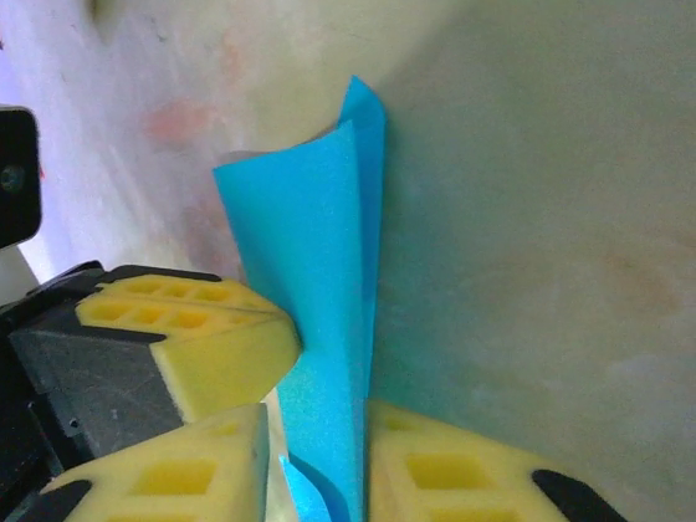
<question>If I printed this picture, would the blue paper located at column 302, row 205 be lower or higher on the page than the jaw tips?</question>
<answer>higher</answer>
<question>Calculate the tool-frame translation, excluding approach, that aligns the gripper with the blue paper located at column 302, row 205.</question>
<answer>2 mm left, then 31 mm up</answer>
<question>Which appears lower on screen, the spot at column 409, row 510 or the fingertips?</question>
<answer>the spot at column 409, row 510</answer>
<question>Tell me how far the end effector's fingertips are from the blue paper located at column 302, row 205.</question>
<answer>roughly 47 mm</answer>
